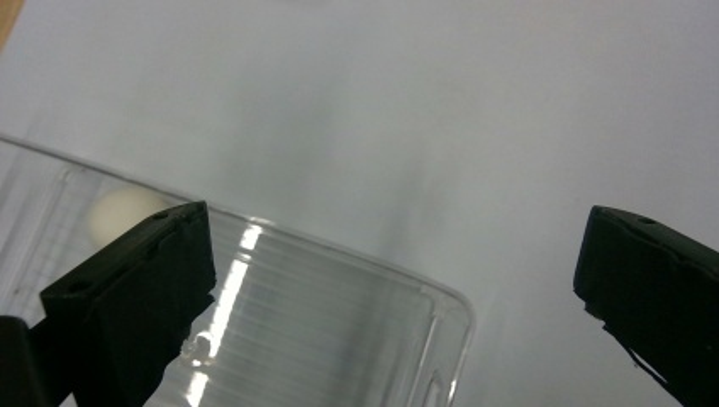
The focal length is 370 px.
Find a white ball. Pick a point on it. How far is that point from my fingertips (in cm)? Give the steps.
Where the fingertips would meet: at (390, 228), depth: about 11.4 cm
White ball: at (128, 204), depth: about 23.1 cm
Ahead = object depth - fingertip depth = 23.1 - 11.4 = 11.7 cm
Right of the fingertips: about -15.6 cm
Down from the fingertips: about -0.7 cm
Distance = sqrt(ahead^2 + right^2 + down^2) = sqrt(11.7^2 + (-15.6)^2 + (-0.7)^2) = 19.5 cm
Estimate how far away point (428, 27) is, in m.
0.233
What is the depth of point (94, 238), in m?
0.229
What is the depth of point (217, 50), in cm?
24.2
